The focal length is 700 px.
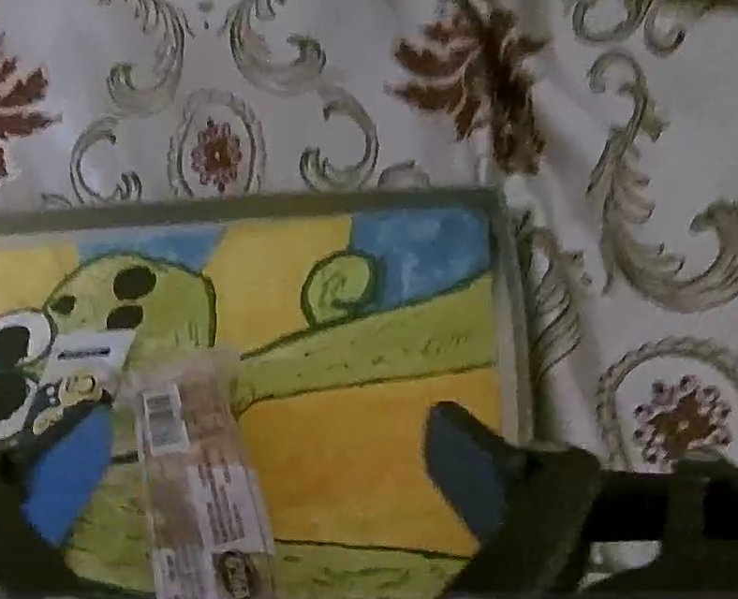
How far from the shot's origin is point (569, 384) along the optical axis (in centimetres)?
23.4

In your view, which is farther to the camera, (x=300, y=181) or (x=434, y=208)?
(x=300, y=181)

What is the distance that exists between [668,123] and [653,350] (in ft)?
0.417

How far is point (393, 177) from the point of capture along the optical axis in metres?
0.378

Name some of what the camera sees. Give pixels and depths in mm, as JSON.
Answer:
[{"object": "tan snack bar", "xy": [197, 465], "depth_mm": 224}]

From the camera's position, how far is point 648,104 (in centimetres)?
32.8

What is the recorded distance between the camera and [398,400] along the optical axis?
0.275m

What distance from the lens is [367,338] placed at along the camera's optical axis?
0.990 feet

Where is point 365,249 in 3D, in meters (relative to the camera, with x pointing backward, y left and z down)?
(-0.331, 0.001, -0.024)

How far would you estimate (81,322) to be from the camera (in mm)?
333

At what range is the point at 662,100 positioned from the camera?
1.054 ft

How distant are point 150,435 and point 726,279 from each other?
226 millimetres

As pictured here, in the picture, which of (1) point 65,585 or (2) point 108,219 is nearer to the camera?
(1) point 65,585

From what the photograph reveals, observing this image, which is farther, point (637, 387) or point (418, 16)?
point (418, 16)

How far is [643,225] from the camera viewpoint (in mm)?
294

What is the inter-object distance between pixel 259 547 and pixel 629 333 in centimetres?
16.1

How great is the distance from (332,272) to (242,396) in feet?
0.248

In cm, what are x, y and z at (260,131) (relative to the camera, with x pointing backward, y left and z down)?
(-39.2, 6.2, -9.7)
